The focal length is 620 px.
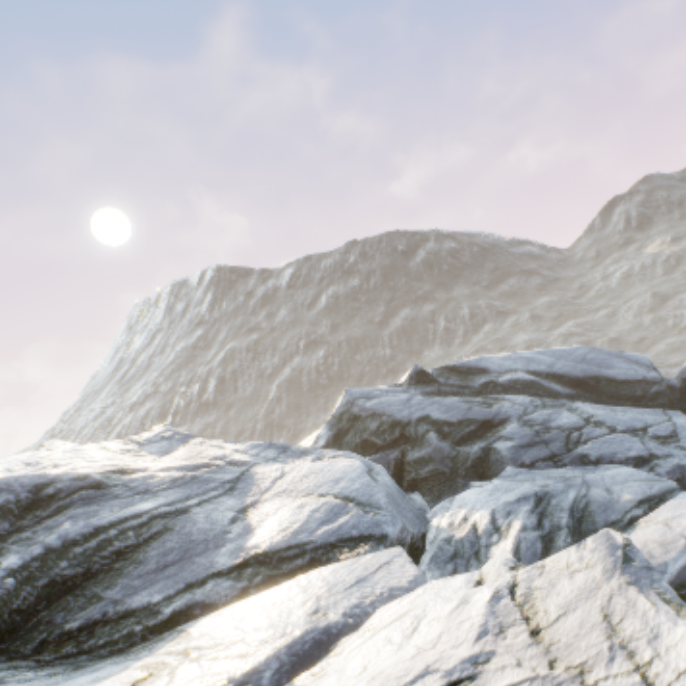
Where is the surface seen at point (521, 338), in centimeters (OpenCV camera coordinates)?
(2303, -21, 7795)

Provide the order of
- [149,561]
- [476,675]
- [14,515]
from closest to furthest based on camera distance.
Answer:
[476,675] < [149,561] < [14,515]

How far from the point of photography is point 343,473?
42.1 ft

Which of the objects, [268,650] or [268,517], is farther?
[268,517]

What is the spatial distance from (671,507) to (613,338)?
58.7 meters

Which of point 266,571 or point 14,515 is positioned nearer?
point 266,571

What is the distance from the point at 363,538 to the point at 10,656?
201 inches

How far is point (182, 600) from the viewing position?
8996 millimetres

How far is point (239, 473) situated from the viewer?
1372 cm

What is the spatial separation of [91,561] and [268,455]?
534 centimetres

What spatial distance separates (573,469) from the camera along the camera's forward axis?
1358cm

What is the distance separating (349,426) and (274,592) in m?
12.3

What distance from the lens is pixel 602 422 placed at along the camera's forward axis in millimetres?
17170

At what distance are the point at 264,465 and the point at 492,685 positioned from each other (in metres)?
10.8

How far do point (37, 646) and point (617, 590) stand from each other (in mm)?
8118

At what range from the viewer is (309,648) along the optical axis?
19.8 feet

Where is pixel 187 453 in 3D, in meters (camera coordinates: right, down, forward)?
(-3.69, 2.82, 15.34)

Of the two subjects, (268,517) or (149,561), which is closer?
(149,561)

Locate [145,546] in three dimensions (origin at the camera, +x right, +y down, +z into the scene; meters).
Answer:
(-3.38, 3.59, 10.77)

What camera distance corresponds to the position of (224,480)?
1335 cm

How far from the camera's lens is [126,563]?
33.9ft

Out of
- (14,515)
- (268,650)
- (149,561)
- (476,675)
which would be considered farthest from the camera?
(14,515)

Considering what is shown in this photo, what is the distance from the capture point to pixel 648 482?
38.4 feet
